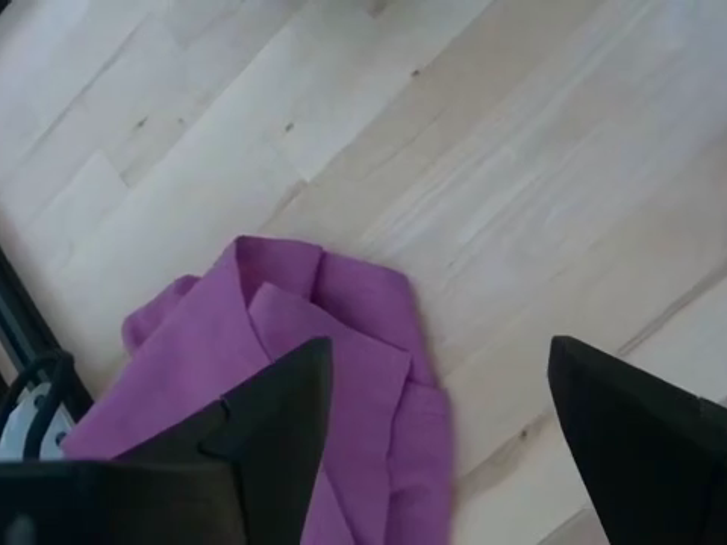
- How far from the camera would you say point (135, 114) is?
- 35.7 centimetres.
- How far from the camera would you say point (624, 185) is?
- 24.1 centimetres.
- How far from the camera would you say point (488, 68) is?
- 27.2 centimetres.
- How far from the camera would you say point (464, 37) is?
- 27.9 centimetres.
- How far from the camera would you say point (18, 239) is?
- 38.5 centimetres.
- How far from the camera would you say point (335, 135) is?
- 30.1 centimetres.
